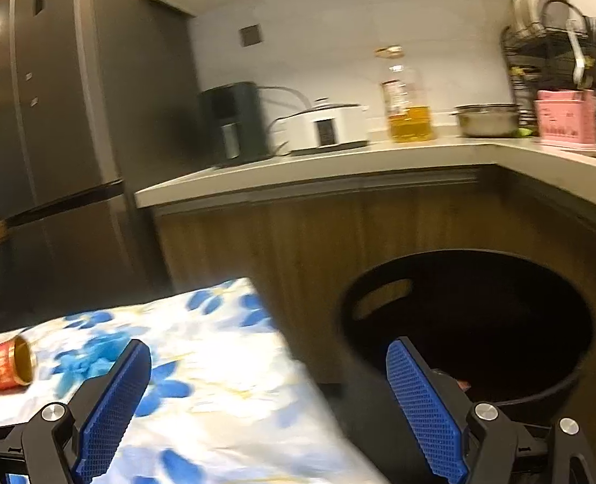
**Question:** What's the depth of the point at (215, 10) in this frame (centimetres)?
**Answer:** 117.1 centimetres.

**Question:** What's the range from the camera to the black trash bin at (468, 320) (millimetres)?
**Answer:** 329 millimetres.

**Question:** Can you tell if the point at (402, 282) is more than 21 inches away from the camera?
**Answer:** Nope.

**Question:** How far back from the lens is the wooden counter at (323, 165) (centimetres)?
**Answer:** 76.2 centimetres.

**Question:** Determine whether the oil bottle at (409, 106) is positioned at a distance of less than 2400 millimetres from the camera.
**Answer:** Yep.

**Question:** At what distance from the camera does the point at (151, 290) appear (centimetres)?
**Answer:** 91.6 centimetres.

